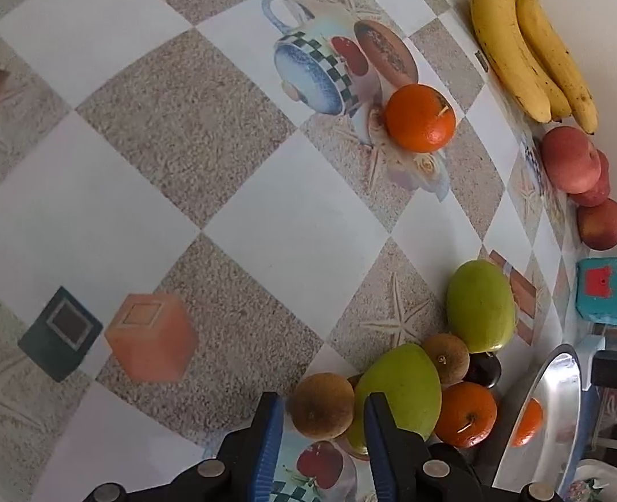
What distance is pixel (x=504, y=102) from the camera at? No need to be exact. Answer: 26 cm
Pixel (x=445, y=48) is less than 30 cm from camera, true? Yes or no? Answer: yes
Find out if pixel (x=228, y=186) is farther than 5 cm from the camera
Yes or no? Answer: yes
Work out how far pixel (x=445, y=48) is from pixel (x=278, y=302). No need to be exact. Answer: 22 cm
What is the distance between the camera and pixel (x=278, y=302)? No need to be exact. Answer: 13 cm
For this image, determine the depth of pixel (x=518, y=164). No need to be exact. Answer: 26 cm
